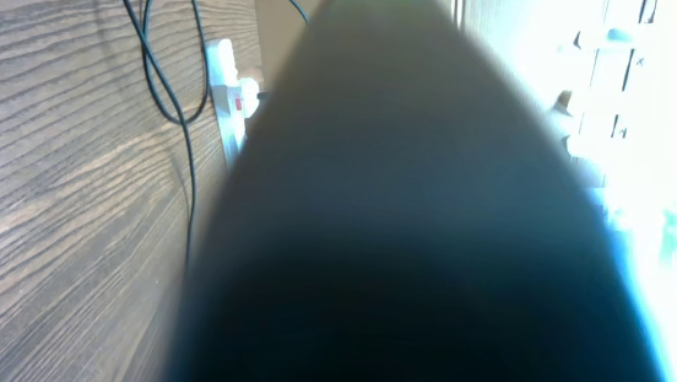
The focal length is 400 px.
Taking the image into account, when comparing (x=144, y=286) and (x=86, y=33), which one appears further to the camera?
(x=144, y=286)

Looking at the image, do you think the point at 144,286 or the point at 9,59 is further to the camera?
the point at 144,286

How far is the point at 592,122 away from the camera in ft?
3.102

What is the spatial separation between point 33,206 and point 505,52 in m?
0.910

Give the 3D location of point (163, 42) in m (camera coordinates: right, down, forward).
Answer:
(-0.189, -0.160, 0.427)

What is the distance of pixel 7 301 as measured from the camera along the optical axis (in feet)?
0.745

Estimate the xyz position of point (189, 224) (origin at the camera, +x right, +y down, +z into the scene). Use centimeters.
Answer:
(-18.0, 4.0, 48.1)

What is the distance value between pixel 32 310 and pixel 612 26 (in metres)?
1.082

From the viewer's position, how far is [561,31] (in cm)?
86.2

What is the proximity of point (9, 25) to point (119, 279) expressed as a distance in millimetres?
200

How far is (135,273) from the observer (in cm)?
35.8

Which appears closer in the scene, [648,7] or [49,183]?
[49,183]

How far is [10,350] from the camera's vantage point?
0.227 meters

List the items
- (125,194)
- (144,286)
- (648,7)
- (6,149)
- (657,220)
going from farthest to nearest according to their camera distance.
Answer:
(657,220) → (648,7) → (144,286) → (125,194) → (6,149)

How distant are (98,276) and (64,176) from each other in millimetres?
84

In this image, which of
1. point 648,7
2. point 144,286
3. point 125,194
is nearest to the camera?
point 125,194

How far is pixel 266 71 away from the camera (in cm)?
92.4

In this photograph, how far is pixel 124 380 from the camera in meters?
0.336

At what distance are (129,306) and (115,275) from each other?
0.118 feet

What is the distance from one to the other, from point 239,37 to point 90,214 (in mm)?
515

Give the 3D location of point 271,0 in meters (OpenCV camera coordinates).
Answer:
(-0.146, -0.415, 0.864)

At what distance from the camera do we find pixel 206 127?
546 mm

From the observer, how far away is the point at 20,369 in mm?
233
